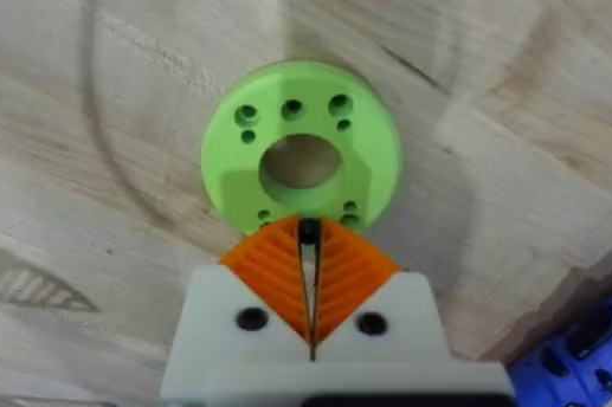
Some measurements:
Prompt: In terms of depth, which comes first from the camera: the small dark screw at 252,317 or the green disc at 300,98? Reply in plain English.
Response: For the small dark screw at 252,317 versus the green disc at 300,98, closer to the camera is the small dark screw.

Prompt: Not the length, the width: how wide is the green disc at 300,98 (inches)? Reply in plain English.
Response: The green disc at 300,98 is approximately 3.3 in in width.

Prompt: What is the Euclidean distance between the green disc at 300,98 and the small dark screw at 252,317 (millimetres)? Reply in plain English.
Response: The segment joining the green disc at 300,98 and the small dark screw at 252,317 has a length of 86 mm.

